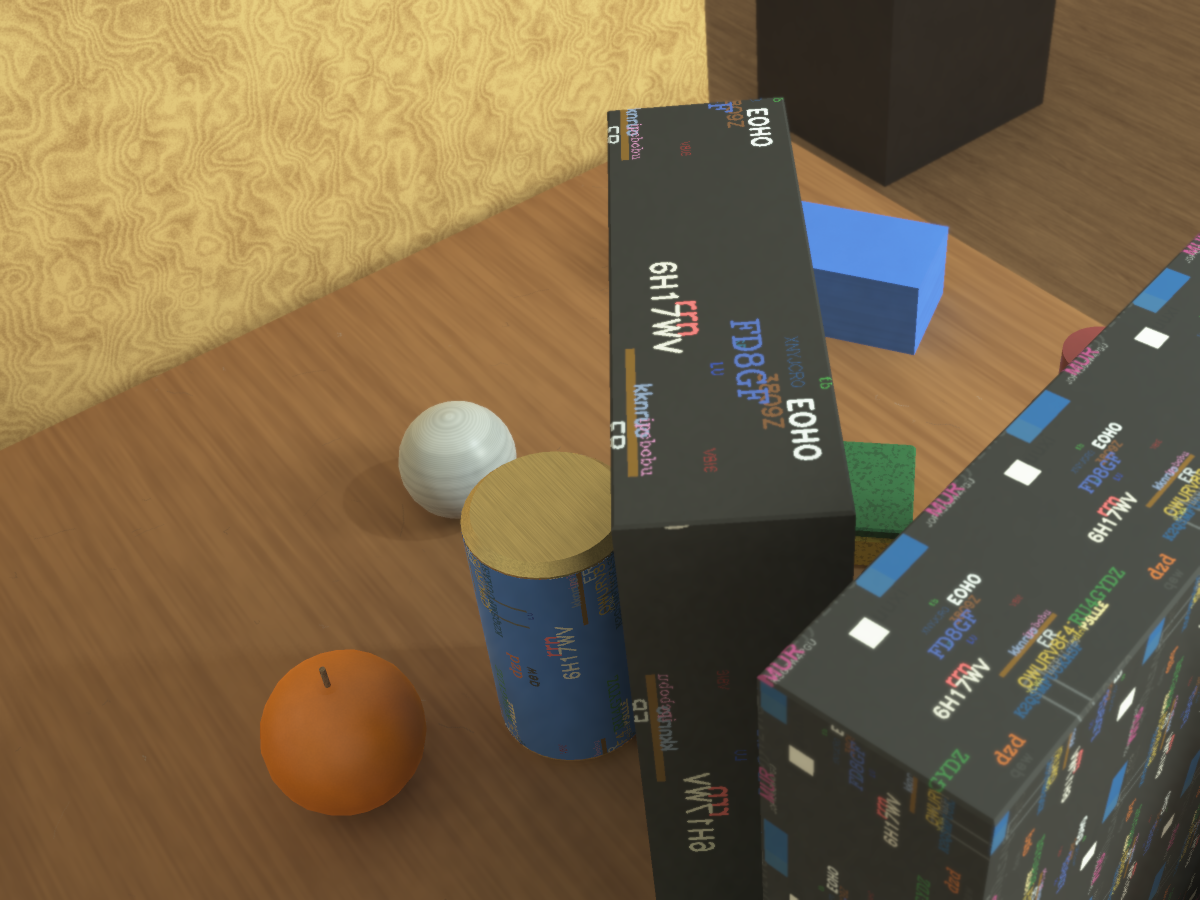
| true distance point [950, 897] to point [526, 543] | 28 cm |
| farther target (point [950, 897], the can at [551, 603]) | The can at [551, 603] |
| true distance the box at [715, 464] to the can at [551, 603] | 20 cm |
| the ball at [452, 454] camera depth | 70 cm |
